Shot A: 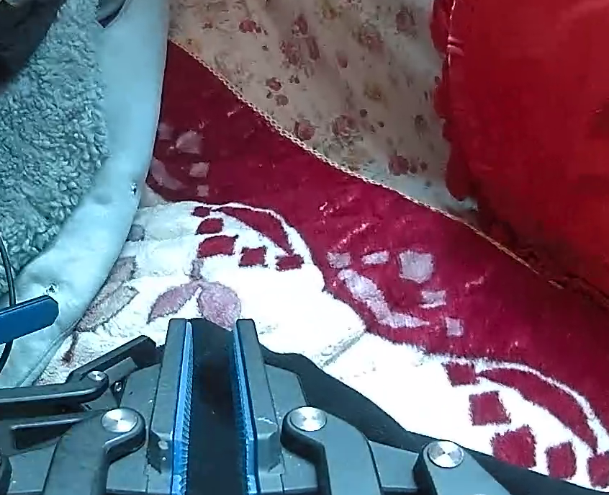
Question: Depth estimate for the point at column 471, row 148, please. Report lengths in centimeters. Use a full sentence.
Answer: From the viewpoint of this photo, the point at column 471, row 148 is 32.8cm away.

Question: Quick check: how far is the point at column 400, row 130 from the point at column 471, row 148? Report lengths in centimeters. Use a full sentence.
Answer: The estimated distance from the point at column 471, row 148 to the point at column 400, row 130 is 14.1cm.

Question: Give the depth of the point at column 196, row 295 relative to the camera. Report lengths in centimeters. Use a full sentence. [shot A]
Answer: From the look of it, the point at column 196, row 295 is 31.2cm from the camera.

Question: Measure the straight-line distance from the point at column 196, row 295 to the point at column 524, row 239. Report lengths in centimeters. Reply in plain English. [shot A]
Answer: Straight-line distance, the point at column 196, row 295 to the point at column 524, row 239: 26.3cm.

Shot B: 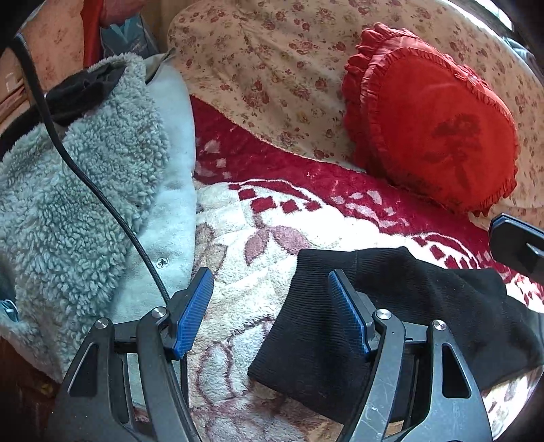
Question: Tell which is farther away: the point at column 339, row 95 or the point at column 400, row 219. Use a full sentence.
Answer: Given the point at column 339, row 95 and the point at column 400, row 219, the farther one from the lens is the point at column 339, row 95.

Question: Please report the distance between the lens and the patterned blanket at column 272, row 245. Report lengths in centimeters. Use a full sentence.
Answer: In this image, the depth of the patterned blanket at column 272, row 245 is roughly 21.2cm.

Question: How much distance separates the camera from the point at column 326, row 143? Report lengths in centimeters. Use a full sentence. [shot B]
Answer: The camera sees the point at column 326, row 143 at a depth of 40.1cm.

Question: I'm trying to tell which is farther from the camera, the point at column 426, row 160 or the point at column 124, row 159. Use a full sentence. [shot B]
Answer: Given the point at column 426, row 160 and the point at column 124, row 159, the farther one from the lens is the point at column 426, row 160.

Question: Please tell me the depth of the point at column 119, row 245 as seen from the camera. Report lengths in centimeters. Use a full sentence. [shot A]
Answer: The camera sees the point at column 119, row 245 at a depth of 34.1cm.

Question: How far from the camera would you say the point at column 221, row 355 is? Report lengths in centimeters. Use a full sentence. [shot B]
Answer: From the lens, the point at column 221, row 355 is about 14.1cm away.

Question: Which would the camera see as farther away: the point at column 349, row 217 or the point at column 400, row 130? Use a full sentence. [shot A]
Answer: Of the point at column 349, row 217 and the point at column 400, row 130, the more distant from the viewpoint is the point at column 400, row 130.

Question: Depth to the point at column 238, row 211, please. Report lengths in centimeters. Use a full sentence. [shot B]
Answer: From the lens, the point at column 238, row 211 is about 24.6cm away.

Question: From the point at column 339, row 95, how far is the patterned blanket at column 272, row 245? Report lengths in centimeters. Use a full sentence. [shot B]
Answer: The point at column 339, row 95 and the patterned blanket at column 272, row 245 sit about 33.7cm from each other.

